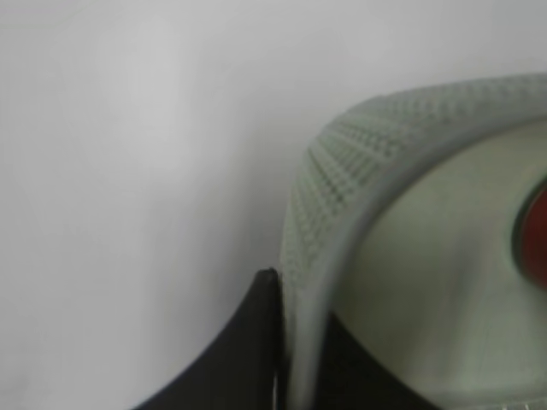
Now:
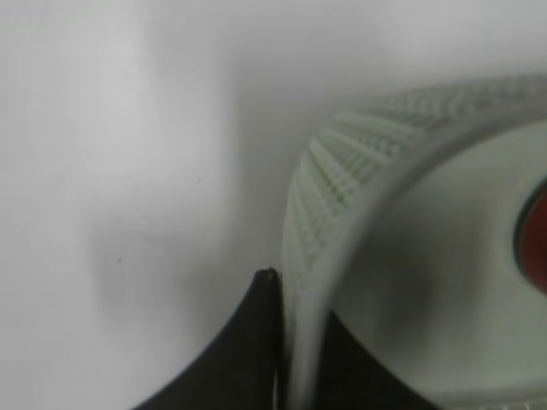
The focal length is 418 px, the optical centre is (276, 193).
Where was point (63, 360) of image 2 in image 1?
[121, 23]
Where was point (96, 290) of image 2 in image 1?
out of view
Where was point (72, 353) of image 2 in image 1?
[128, 17]
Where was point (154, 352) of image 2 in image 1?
[189, 28]
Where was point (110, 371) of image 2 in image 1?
[155, 39]
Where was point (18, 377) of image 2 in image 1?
[85, 33]
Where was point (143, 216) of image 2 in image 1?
out of view
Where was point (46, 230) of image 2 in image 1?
out of view
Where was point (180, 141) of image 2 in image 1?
out of view
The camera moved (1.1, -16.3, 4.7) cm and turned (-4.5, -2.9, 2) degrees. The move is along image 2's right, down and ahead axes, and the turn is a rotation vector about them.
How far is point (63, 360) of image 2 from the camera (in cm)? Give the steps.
In image 1: (121, 23)
Lens distortion: small
With the camera's turn undone = (121, 23) rotated by (4.5, 2.9, -2) degrees = (133, -8)
Shift in y = -8 - 360 = -368 px
Pixels from centre = -8 - 193 = -201 px
Depth = (focal length * move down - pixels from centre * move ahead) / shift = (418 * (-16.3) - (-201) * 4.7) / (-368) = (-6813.4 - (-944.7)) / (-368) = -5868.7 / (-368) = 15.9 cm
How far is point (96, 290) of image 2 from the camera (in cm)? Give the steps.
In image 1: out of view, so can't triangulate
Depth by eye: about 15.5 cm
